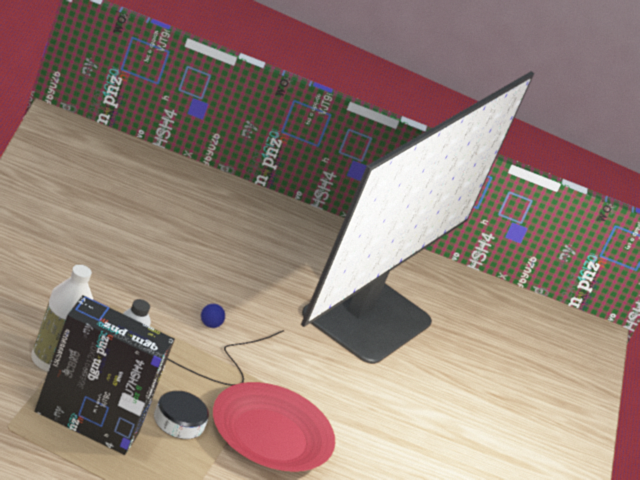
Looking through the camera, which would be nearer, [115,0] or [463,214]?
[463,214]

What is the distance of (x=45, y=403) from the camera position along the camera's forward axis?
144.00 inches

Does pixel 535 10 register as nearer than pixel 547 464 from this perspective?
No

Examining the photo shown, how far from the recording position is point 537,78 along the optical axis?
21.850 feet

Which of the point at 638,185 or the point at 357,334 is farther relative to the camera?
the point at 638,185

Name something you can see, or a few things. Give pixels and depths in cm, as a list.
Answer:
- plate (274, 426): 383.2 cm

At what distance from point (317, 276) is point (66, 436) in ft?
2.389

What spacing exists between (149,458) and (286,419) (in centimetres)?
28.4

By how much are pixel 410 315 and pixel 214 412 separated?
1.819 ft

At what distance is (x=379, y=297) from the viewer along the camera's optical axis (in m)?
4.210

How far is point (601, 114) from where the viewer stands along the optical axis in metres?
6.661

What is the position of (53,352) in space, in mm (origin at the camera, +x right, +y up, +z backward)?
(-427, -180, -3738)

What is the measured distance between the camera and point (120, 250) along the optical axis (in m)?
4.085

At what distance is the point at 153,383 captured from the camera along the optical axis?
3592 mm

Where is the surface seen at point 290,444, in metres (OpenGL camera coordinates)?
(-0.048, -0.334, -3.809)

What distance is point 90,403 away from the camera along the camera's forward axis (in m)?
3.631

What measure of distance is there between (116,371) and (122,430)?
0.109 metres

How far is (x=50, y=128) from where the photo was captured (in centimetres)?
431.1
